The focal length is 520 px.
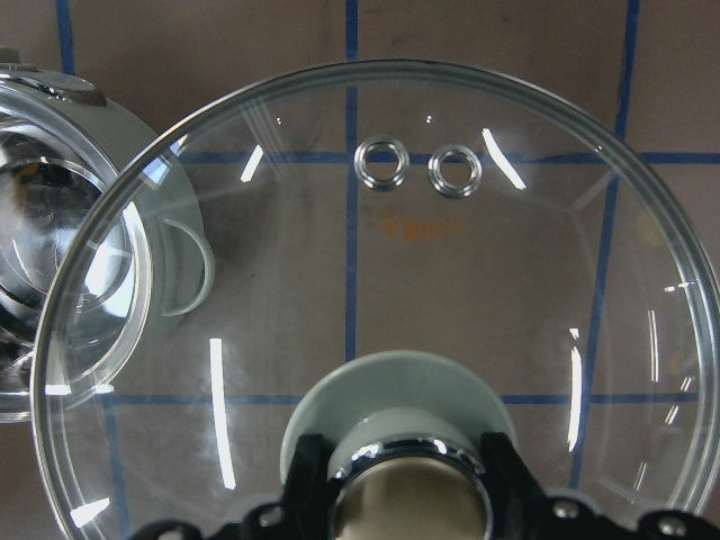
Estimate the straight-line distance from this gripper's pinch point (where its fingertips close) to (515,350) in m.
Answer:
0.334

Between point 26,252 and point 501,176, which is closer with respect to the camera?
point 501,176

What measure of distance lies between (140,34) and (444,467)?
0.451 m

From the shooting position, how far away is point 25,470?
0.536 m

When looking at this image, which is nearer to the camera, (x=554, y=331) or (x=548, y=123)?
(x=548, y=123)

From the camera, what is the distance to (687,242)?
154 mm

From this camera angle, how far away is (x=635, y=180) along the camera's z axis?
142mm

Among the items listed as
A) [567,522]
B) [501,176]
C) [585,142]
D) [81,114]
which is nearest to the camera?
[567,522]

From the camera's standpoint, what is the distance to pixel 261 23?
438mm

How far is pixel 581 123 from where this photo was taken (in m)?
0.147

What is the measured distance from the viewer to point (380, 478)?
0.406ft

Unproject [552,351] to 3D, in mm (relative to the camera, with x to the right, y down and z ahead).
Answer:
(166, 76, 464)

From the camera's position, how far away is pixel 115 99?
451 mm

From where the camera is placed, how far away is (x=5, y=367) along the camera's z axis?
1.317 ft

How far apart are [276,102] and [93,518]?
159 millimetres

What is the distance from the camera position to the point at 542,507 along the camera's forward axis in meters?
0.112

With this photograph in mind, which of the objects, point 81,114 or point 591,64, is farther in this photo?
point 591,64

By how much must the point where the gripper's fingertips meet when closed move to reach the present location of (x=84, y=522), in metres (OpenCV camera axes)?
(-0.110, 0.030, 0.022)

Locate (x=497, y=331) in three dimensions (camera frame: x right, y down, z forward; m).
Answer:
(0.117, 0.058, 0.465)

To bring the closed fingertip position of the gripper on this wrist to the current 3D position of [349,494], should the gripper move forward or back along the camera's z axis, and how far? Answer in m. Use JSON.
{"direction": "back", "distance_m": 0.036}

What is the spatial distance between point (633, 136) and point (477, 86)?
1.240 ft

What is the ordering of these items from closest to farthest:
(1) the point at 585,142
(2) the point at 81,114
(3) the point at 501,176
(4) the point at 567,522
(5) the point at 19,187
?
1. (4) the point at 567,522
2. (1) the point at 585,142
3. (3) the point at 501,176
4. (2) the point at 81,114
5. (5) the point at 19,187

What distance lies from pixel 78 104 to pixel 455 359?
1.185 feet

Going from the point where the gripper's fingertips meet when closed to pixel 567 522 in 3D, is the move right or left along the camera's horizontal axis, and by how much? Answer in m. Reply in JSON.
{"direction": "right", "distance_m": 0.030}

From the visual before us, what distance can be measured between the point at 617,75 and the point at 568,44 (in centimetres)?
5.1

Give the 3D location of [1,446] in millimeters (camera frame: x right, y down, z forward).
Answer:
(-374, 184, 529)

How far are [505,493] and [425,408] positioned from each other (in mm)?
30
